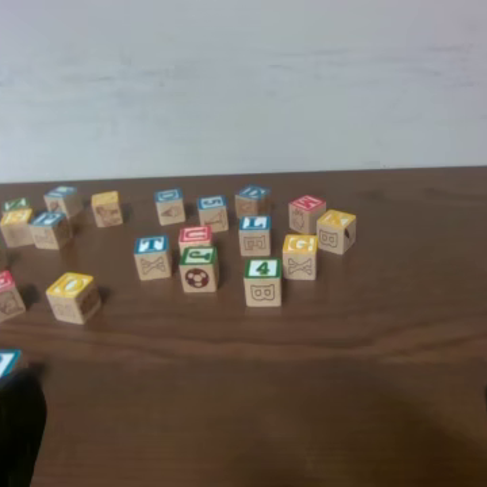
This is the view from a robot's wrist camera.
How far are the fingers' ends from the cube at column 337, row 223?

Approx. 34.6cm

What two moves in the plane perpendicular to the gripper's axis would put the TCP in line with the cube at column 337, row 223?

Right: 7.6cm, then down: 9.0cm

